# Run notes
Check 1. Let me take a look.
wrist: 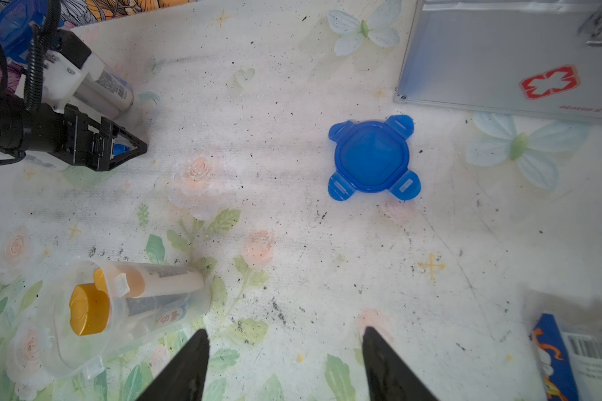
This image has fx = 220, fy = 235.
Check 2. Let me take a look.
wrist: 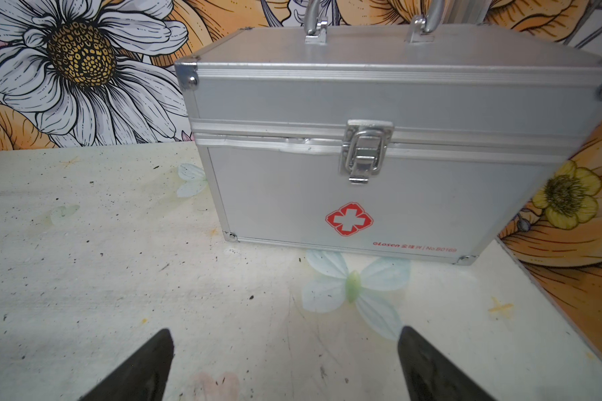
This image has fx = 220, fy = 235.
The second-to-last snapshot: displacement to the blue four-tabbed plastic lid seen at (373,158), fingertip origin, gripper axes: 10.8 cm right; 1.7 cm up; 21.0 cm forward
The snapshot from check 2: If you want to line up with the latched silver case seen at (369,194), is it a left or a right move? right
